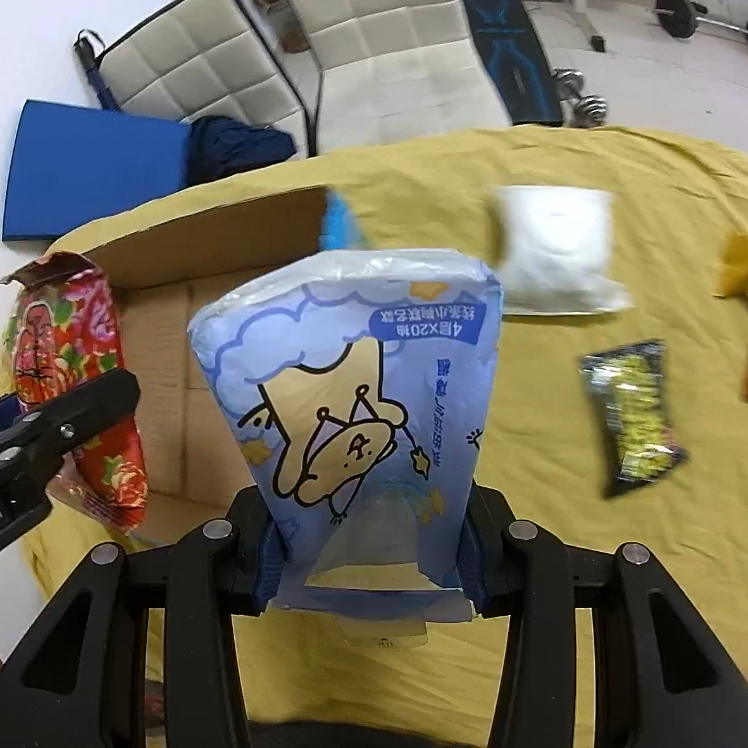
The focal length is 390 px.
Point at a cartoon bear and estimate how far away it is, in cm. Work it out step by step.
Position in the image: (353, 407)
Opposite edges: (276, 463), (398, 401)
Size in the image = √((398 - 276)² + (463 - 401)²) = 137 px
Physical size ≈ 2.8 cm
Depth = focal length · physical size / size in the image = 390 · 2.8 / 137 = 8.0 cm
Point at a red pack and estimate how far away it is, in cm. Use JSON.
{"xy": [68, 362], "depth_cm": 11.8}
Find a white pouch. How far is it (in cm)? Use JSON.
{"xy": [559, 249], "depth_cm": 24.7}
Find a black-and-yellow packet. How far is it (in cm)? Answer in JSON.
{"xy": [635, 413], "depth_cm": 25.0}
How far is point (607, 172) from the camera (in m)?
0.280
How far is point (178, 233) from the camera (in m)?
0.288
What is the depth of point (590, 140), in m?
0.290
